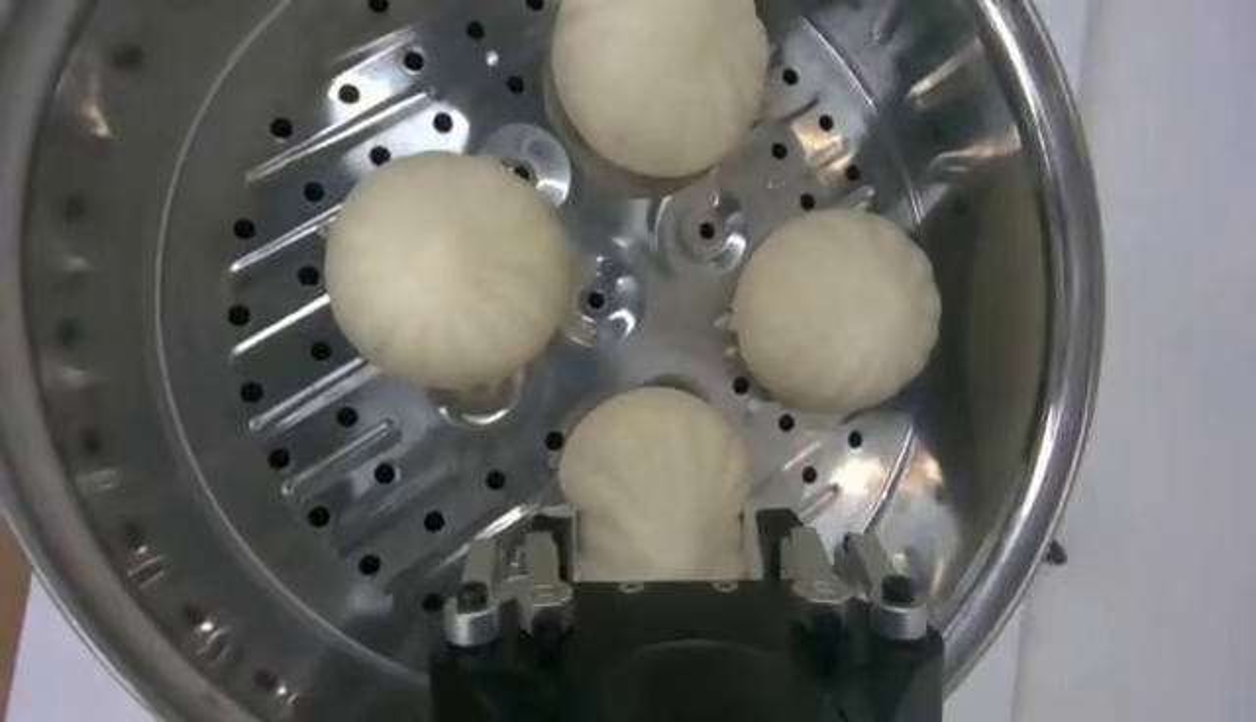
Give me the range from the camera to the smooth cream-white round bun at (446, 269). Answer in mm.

Maybe 182 mm.

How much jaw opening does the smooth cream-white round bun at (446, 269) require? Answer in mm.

Just about 70 mm.

